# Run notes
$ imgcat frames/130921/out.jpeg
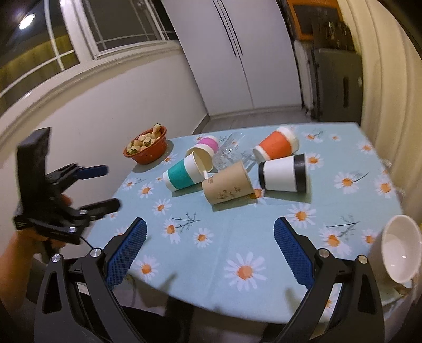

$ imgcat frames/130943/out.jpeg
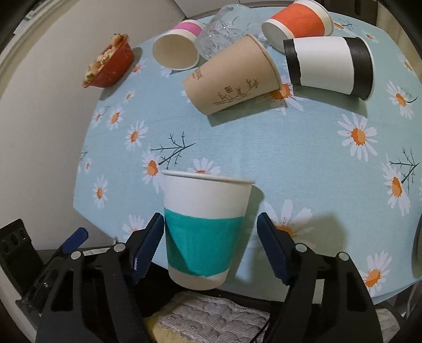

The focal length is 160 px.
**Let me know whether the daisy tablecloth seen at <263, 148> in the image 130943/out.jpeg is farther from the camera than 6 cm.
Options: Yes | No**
Yes

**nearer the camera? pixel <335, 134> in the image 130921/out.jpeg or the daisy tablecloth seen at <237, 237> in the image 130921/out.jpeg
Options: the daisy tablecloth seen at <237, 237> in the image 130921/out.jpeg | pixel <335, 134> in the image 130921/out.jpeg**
the daisy tablecloth seen at <237, 237> in the image 130921/out.jpeg

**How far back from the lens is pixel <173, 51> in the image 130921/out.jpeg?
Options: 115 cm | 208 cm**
115 cm

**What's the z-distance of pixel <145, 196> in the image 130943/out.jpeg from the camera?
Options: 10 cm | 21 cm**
21 cm

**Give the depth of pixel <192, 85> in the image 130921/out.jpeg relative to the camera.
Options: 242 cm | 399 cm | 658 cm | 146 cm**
146 cm

